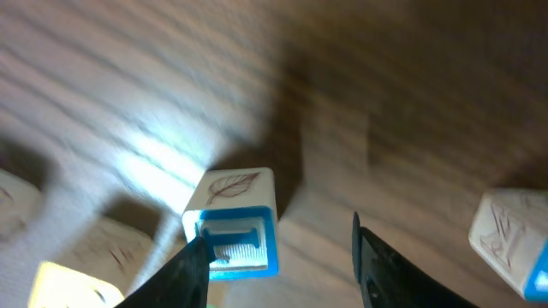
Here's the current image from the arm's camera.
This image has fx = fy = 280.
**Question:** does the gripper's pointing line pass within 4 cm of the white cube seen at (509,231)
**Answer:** no

